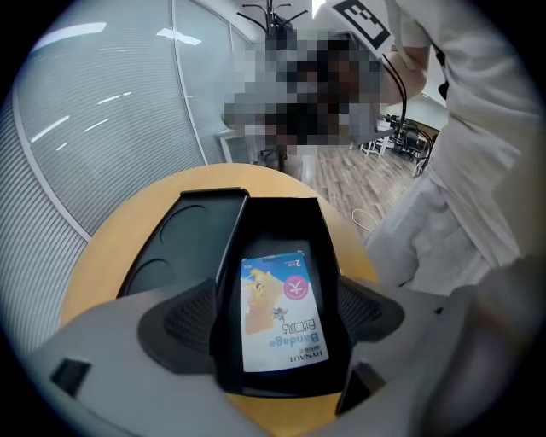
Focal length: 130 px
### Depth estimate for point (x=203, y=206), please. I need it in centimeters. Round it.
20 cm.

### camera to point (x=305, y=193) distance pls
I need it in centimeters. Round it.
33 cm.

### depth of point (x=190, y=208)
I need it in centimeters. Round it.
20 cm.

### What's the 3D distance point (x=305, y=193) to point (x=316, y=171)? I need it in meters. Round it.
2.07 m.

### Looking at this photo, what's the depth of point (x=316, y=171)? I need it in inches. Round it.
85 in.

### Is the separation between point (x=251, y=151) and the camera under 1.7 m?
No.

